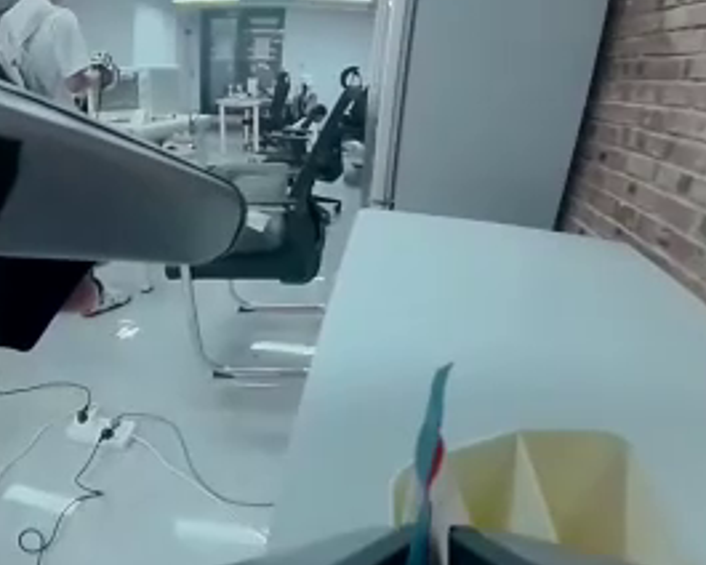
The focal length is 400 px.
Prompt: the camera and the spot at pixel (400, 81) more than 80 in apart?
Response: Nope.

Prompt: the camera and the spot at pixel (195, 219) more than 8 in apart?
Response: Nope.

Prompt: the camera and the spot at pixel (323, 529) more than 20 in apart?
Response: Nope.

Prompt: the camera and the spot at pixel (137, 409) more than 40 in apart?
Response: Yep.

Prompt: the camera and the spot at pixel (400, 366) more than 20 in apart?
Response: Nope.

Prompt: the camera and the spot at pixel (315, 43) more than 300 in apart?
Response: Nope.

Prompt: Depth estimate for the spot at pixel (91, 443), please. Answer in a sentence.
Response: The spot at pixel (91, 443) sits about 44.3 in away.

